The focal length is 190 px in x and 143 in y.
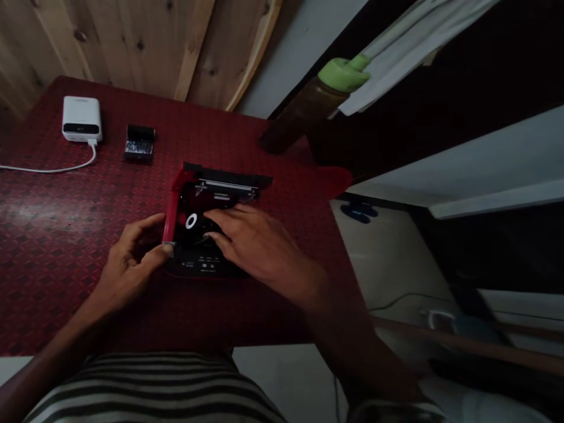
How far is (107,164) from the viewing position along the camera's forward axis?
0.872 feet

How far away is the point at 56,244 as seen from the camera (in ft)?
0.56

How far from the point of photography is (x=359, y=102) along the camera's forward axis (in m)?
0.80

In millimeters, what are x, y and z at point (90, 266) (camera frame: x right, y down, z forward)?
(-267, 114, 193)

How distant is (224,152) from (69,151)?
0.34 m

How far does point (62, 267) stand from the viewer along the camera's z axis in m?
0.17

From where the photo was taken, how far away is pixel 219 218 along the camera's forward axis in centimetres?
21.3

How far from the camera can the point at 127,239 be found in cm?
17.6

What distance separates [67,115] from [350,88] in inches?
20.99

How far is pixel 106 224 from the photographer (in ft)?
0.75

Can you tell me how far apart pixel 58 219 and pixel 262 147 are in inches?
20.31

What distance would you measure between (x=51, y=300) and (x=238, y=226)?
28.8 centimetres

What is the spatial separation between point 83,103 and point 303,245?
60.5 cm

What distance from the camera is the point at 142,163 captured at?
1.026 feet

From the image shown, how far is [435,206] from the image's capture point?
2529mm

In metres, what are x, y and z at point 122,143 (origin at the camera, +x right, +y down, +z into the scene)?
(-0.315, -0.196, 0.302)

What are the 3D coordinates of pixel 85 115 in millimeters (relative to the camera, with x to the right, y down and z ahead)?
(-358, -256, 244)
